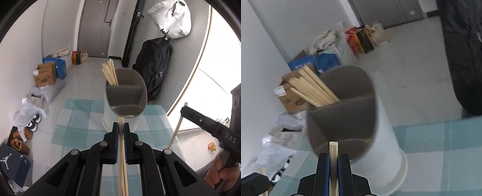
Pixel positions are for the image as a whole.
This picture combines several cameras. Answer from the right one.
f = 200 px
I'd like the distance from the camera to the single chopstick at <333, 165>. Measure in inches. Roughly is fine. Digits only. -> 4
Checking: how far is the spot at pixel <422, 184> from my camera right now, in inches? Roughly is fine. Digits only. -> 11
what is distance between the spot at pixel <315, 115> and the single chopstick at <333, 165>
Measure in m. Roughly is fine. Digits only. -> 0.18
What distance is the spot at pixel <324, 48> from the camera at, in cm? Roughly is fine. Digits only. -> 150
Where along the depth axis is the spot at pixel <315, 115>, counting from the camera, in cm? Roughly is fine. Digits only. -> 28
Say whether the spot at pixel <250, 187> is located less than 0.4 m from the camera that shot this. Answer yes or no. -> Yes
